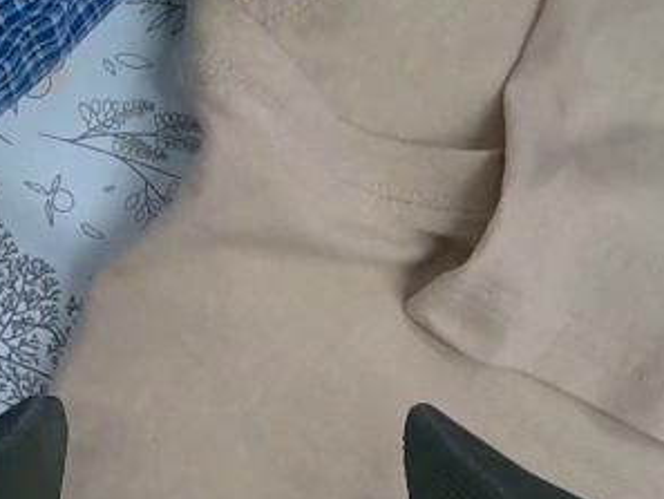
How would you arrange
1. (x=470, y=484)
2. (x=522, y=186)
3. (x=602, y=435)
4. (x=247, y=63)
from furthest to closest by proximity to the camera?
(x=602, y=435), (x=522, y=186), (x=247, y=63), (x=470, y=484)

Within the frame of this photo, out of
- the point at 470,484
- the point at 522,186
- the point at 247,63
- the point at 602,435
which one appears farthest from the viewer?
the point at 602,435

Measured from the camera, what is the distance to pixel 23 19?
176mm

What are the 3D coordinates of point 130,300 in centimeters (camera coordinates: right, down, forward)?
(-5.3, 1.3, 22.5)

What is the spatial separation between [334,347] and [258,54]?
86mm

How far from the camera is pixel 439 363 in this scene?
0.862ft

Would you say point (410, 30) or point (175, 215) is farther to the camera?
point (410, 30)

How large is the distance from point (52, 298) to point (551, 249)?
5.30 inches

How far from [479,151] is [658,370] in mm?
93

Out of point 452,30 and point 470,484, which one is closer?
point 470,484

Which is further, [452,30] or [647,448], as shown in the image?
[647,448]

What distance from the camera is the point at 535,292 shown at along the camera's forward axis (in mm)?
250

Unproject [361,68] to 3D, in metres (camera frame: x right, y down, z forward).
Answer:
(0.007, -0.049, 0.244)

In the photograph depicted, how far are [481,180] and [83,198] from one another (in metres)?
0.108

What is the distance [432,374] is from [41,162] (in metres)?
0.127

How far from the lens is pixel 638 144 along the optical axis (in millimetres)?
268

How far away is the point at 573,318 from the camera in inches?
10.52

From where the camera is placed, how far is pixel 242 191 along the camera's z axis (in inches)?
8.37

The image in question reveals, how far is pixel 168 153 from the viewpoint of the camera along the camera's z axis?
0.228 meters

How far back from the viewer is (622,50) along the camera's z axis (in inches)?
10.40

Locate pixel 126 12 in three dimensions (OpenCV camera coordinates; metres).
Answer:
(-0.052, -0.059, 0.220)

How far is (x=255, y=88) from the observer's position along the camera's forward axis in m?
0.211

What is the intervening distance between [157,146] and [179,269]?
32mm
